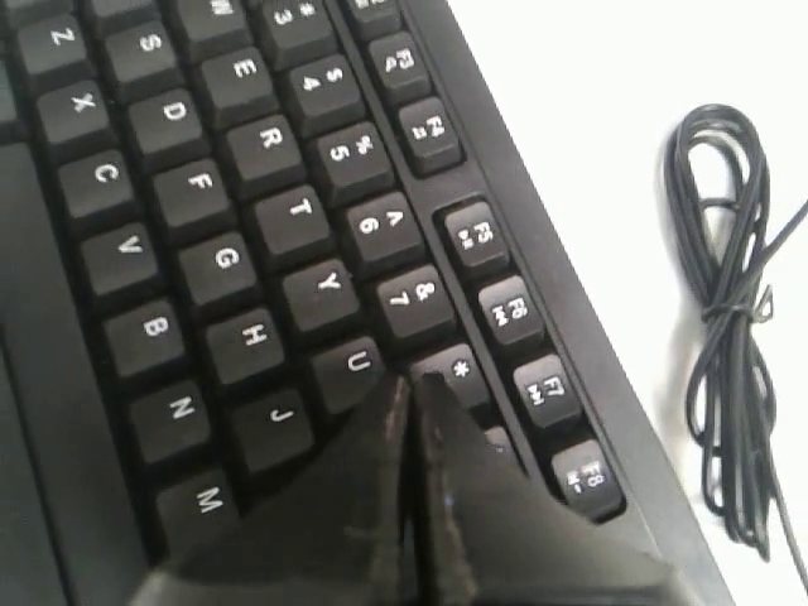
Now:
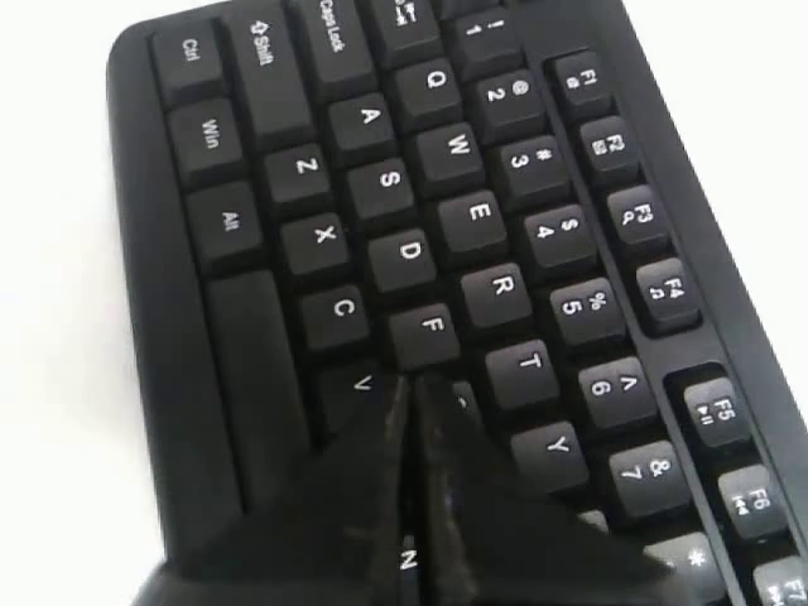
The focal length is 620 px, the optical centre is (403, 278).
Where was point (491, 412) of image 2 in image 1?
[262, 259]
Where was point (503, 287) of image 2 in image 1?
[269, 139]
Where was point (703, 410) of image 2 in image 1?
[464, 235]
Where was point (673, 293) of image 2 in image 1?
[434, 132]
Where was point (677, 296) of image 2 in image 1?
[438, 134]
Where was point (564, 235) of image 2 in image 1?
[329, 86]
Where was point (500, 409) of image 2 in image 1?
[270, 255]
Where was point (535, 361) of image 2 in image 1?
[304, 206]
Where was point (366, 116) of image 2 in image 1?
out of view
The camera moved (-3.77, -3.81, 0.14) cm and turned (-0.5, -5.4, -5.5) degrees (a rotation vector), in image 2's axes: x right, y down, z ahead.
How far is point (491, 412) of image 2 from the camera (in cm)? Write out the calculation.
In image 1: (262, 259)
Lens distortion: small
Corrected for the turn = (262, 259) rotated by (0.5, 5.4, 5.5) degrees = (325, 244)
Disparity in y = 244 - 412 = -168 px
Pixels from centre = 244 - 278 = -34 px
Depth = (focal length * move down - pixels from centre * move ahead) / disparity = (620 * (-3.81) - (-34) * 0.14) / (-168) = (-2362.2 - (-4.76)) / (-168) = -2357.44 / (-168) = 14.0 cm
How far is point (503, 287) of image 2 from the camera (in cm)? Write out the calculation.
In image 1: (269, 139)
Lens distortion: small
Corrected for the turn = (269, 139) rotated by (0.5, 5.4, 5.5) degrees = (343, 126)
Disparity in y = 126 - 287 = -161 px
Pixels from centre = 126 - 278 = -152 px
Depth = (focal length * move down - pixels from centre * move ahead) / disparity = (620 * (-3.81) - (-152) * 0.14) / (-161) = (-2362.2 - (-21.28)) / (-161) = -2340.92 / (-161) = 14.5 cm
